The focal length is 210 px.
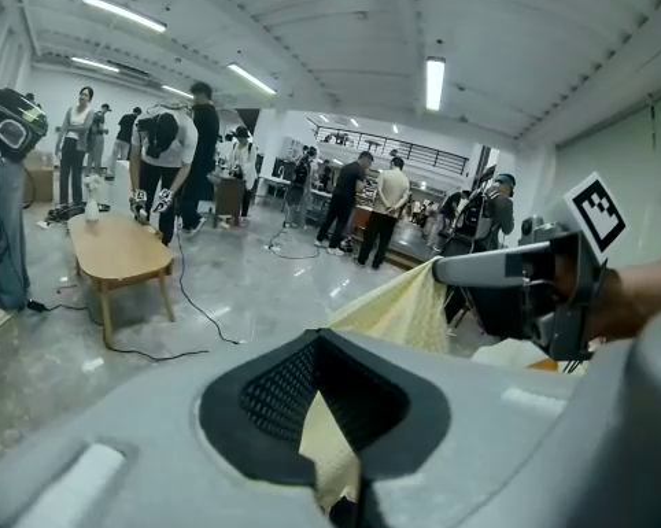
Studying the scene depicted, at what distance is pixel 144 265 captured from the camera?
0.831 metres

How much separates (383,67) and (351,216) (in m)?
2.303

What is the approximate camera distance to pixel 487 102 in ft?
6.674

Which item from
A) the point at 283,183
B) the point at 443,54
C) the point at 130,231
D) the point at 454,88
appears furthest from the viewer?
the point at 283,183

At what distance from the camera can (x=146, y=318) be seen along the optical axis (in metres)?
1.040

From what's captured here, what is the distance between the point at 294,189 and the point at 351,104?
2.382 meters

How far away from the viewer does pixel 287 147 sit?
16.052ft

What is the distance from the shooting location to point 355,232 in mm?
4023

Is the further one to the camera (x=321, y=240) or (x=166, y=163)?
(x=321, y=240)

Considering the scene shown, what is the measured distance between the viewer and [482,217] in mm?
1564

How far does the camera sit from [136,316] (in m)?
1.017

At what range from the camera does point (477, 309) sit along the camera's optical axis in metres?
0.185

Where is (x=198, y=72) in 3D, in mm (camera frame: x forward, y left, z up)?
(2808, 2896, 4080)

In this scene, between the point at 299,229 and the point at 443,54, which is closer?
the point at 443,54

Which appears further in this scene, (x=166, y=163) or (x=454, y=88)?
(x=454, y=88)

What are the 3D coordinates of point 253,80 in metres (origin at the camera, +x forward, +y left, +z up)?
(2.682, 1.387, 3.262)

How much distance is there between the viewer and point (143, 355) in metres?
0.843

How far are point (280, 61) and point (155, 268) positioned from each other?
3.605m

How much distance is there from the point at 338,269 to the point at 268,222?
181.7 centimetres

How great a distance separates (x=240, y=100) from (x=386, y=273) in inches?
226.66

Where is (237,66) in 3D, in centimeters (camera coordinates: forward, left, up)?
(227.0, 151.8, 319.5)

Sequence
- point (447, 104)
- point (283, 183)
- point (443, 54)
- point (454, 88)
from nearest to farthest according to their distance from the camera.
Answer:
1. point (443, 54)
2. point (454, 88)
3. point (447, 104)
4. point (283, 183)

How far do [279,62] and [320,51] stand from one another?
0.945 metres
